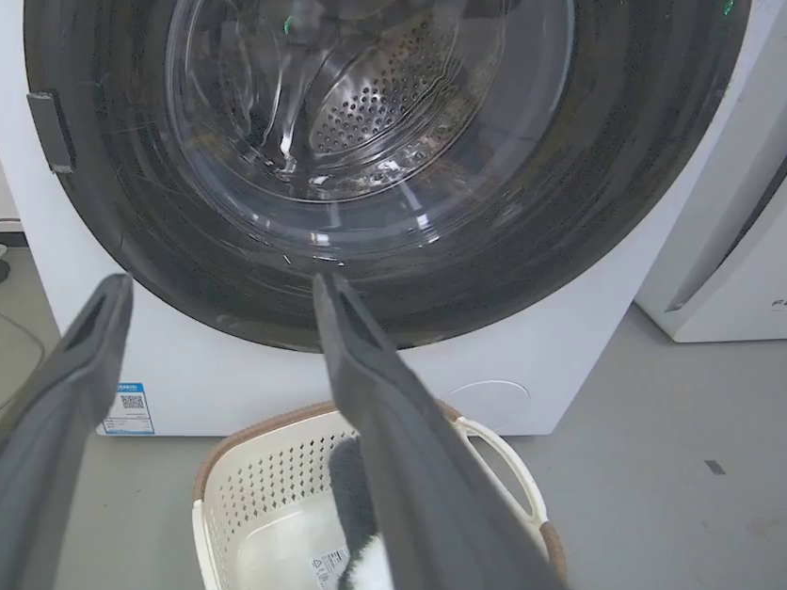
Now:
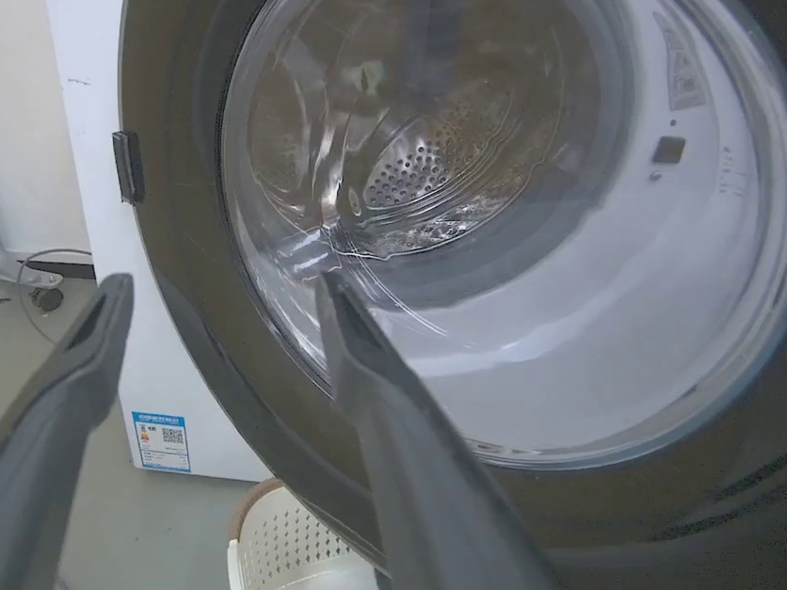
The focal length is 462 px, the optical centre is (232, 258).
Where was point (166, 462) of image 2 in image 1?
[128, 427]
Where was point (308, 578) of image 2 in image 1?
[275, 522]
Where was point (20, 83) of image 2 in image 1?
out of view
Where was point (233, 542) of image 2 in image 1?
[198, 502]
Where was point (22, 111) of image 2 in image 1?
out of view
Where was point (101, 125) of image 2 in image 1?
[13, 86]
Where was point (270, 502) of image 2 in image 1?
[235, 457]
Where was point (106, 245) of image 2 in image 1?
[37, 215]
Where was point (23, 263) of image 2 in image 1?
out of view
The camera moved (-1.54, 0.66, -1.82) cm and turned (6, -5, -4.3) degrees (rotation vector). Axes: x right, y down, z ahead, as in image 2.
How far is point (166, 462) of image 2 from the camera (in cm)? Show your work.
Match in image 1: (128, 427)
Lens distortion: small
With the camera's turn undone = (128, 427) rotated by (-6, 5, 4.3) degrees = (152, 474)
Shift in x = 152 - 166 = -14 px
Pixels from centre = 152 - 232 = -80 px
Depth = (focal length × move right - pixels from centre × move ahead) / shift = (462 × (-1.54) - (-80) × (-1.82)) / (-14) = (-711.48 - 145.6) / (-14) = -857.08 / (-14) = 61.2 cm
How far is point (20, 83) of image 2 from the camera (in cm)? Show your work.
Match in image 1: out of view, so can't triangulate
Depth ≈ 95.1 cm
